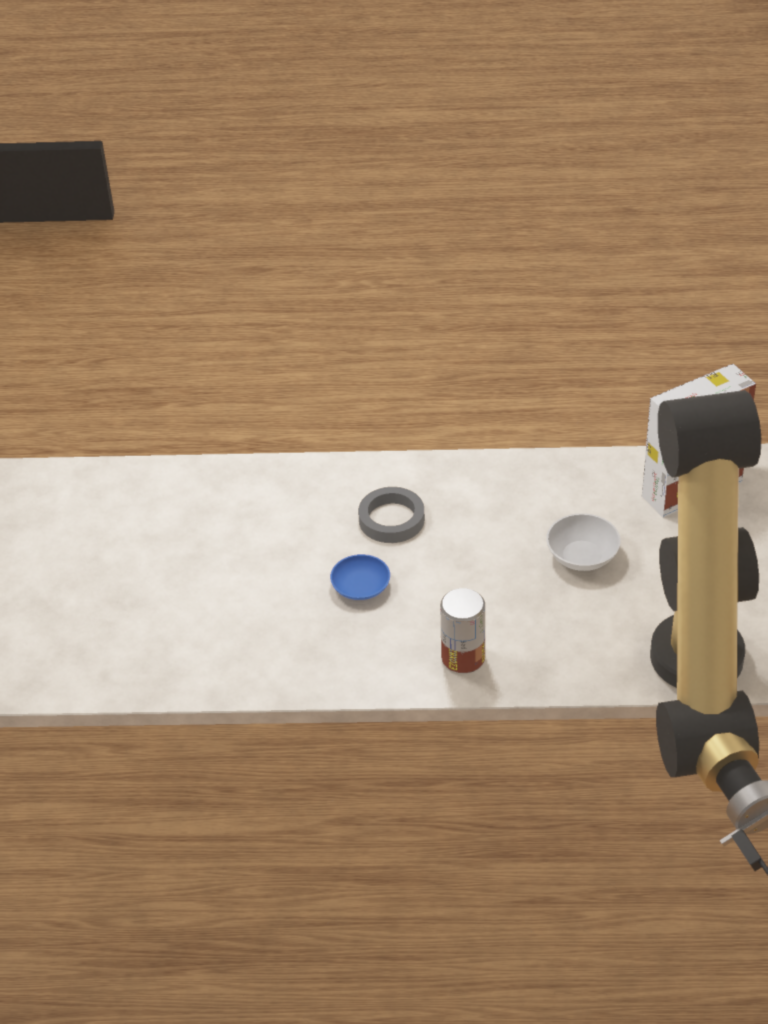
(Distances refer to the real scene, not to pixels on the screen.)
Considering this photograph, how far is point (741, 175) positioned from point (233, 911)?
2544 millimetres

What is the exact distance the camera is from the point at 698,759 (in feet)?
7.633

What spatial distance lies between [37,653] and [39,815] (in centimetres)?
65.6

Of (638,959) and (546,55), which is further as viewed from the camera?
(546,55)

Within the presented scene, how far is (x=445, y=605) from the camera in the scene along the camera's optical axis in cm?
251.4

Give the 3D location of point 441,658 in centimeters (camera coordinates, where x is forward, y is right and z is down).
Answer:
(259.3, 8.6, 21.9)

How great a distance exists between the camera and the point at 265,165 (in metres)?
4.724

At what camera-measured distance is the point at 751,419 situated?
2.310m

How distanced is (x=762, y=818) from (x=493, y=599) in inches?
23.36

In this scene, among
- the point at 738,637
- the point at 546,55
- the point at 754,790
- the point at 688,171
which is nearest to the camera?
the point at 754,790

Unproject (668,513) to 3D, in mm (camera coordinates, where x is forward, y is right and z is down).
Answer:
(2800, 458, 2)

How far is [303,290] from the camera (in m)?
4.311

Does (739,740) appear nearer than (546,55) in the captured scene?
Yes

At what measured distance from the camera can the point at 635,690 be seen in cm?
254.4

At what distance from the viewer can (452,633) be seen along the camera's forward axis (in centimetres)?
251.9

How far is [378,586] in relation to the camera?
2.707 metres

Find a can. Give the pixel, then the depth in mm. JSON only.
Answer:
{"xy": [463, 630], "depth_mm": 2508}

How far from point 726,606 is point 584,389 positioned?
171.6 centimetres
